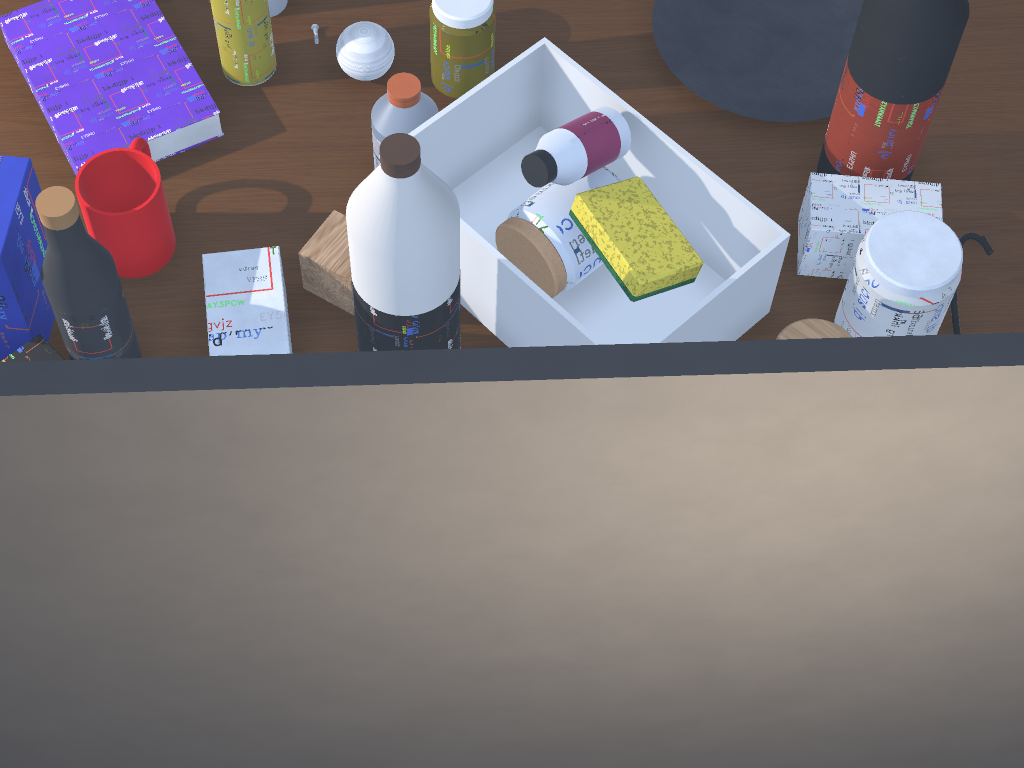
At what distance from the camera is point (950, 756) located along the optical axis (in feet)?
4.693

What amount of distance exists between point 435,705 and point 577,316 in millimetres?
438

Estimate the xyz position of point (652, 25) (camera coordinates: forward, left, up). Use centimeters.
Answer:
(173.8, -14.0, 35.7)

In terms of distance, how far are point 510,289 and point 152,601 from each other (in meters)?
0.499

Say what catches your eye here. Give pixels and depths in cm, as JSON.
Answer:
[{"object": "bottle", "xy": [404, 254], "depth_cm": 132.0}, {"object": "mug", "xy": [122, 190], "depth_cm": 158.9}]

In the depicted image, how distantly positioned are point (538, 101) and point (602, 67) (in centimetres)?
11.2

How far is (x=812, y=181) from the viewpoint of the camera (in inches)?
61.94

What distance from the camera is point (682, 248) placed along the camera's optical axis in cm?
148.8

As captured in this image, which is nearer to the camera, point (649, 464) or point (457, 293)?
point (649, 464)

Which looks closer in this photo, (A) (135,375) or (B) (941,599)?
(A) (135,375)

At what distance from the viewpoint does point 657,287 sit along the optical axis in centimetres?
147.4

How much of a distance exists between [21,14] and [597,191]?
617mm

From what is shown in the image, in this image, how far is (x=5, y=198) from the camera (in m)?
1.428

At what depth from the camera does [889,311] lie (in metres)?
1.471

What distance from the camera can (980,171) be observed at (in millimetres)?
1675

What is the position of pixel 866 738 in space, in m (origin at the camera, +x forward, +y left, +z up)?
(1.382, -0.281, -0.281)

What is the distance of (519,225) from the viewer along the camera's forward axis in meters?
1.524
